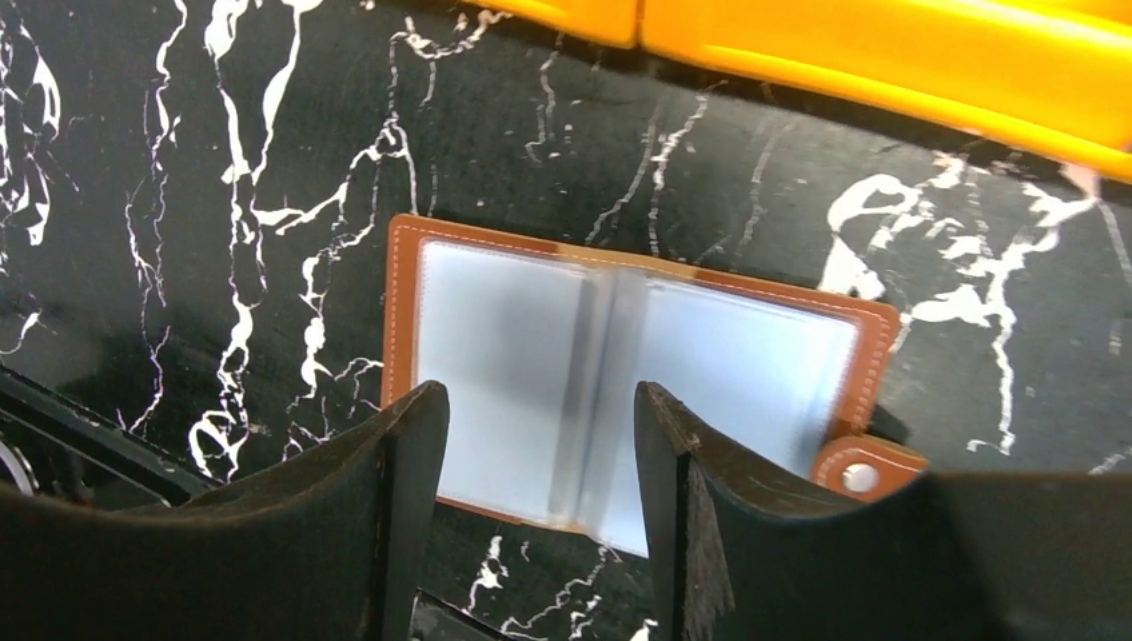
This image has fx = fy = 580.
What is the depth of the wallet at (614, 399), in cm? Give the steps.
True span: about 17.1 cm
Endpoints: (384, 359), (914, 453)
Apparent span = sqrt((914 - 384)^2 + (453 - 359)^2) = 538 px
Distance from the camera = focal length * true span / apparent span = 580 * 17.1 / 538 = 18.4 cm
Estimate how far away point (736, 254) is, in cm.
17.4
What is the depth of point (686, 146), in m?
0.169
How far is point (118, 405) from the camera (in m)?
0.262
